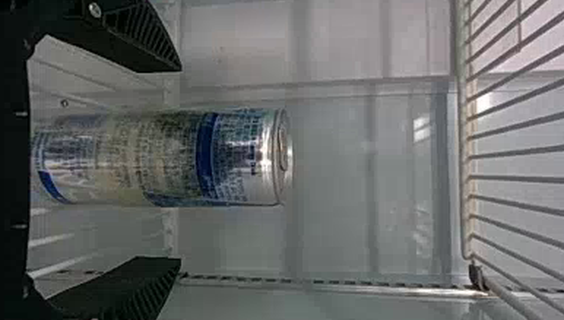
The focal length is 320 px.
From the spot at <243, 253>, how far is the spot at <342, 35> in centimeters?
24 cm
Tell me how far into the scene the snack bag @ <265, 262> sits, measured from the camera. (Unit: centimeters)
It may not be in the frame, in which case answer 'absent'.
absent
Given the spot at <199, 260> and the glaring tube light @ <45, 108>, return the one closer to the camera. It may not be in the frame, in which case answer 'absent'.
absent
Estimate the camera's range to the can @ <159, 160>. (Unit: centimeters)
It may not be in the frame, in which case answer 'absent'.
15 cm
